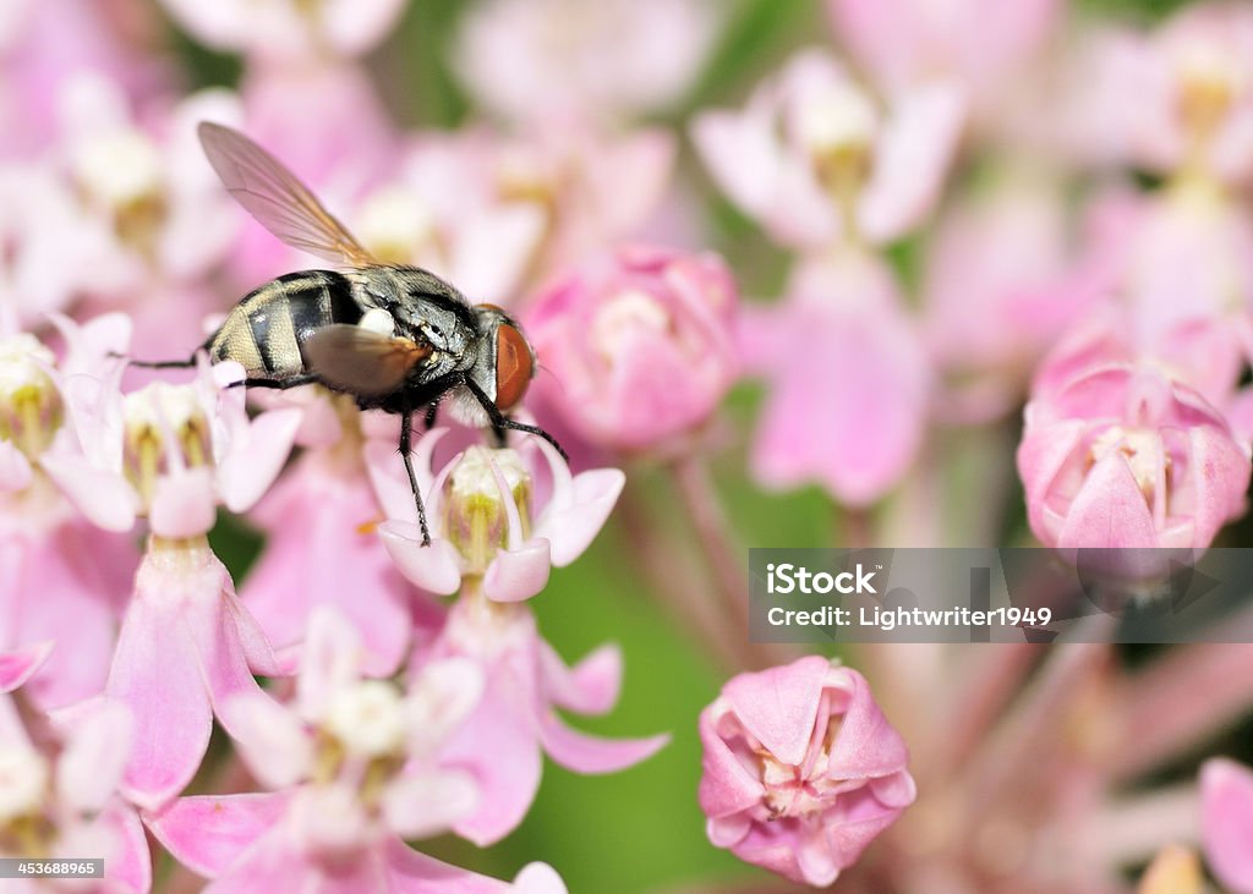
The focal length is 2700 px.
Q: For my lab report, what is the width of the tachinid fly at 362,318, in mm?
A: 3mm
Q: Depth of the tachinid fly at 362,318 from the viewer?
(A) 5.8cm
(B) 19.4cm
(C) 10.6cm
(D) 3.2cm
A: A
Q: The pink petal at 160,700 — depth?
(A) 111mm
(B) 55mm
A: B
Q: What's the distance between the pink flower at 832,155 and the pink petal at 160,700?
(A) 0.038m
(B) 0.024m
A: B
